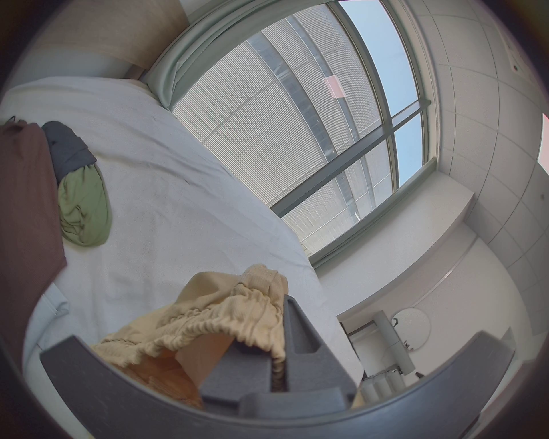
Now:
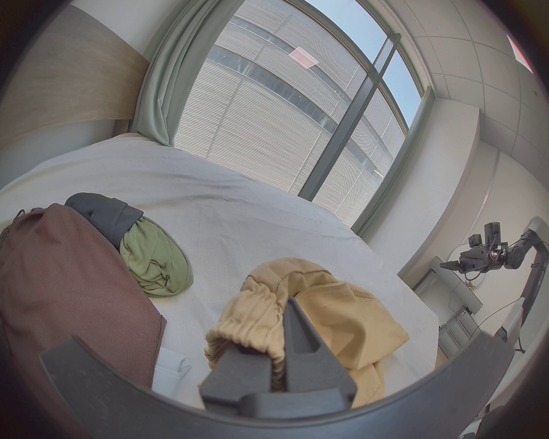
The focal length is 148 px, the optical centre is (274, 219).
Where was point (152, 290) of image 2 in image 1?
[68, 232]
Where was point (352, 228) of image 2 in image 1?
[310, 257]
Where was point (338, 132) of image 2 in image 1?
[333, 163]
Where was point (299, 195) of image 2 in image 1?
[272, 207]
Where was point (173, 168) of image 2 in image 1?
[156, 131]
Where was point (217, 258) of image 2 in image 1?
[140, 231]
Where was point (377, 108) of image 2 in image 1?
[378, 158]
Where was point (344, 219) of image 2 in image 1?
[309, 247]
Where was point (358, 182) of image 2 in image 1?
[333, 217]
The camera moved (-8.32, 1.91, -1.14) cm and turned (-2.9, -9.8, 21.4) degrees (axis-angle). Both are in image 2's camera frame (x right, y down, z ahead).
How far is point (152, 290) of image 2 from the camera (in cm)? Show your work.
In image 1: (68, 232)
Lens distortion: too large to triangulate
Estimated depth ≈ 15.7 cm
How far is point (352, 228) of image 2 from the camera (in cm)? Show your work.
In image 1: (310, 257)
Lens distortion: too large to triangulate
Estimated depth ≈ 187.7 cm
